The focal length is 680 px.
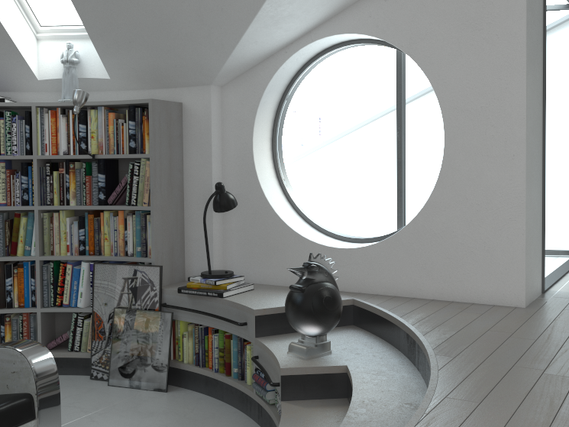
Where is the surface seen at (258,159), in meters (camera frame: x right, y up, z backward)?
(-0.19, 0.41, -5.07)

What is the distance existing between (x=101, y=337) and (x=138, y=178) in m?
1.20

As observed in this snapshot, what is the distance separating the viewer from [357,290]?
15.2 feet

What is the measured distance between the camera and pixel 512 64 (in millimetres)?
3988

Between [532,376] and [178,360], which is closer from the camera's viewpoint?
[532,376]

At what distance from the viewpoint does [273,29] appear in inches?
175

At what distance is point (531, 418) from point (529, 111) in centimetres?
231

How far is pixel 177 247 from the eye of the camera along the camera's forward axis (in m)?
5.17

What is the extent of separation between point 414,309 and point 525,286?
696mm

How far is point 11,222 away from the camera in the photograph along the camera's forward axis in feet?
17.5

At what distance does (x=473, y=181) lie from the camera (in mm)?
4161

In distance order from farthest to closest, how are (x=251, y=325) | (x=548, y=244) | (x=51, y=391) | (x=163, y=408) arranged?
1. (x=548, y=244)
2. (x=163, y=408)
3. (x=251, y=325)
4. (x=51, y=391)

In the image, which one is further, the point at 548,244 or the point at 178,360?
the point at 548,244

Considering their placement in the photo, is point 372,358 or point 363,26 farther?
point 363,26

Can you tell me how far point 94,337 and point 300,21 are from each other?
273cm

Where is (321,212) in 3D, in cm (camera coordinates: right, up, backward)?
(138, 3, -2527)

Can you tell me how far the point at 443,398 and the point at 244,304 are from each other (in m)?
2.00

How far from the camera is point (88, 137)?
5139 millimetres

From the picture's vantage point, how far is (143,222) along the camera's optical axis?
5.03 metres

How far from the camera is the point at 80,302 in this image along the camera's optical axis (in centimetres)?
520

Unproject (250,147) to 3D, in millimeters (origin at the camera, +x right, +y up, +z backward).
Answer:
(-247, 493, -5021)

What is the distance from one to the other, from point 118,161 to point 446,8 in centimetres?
275

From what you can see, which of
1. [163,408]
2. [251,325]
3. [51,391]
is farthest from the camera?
[163,408]
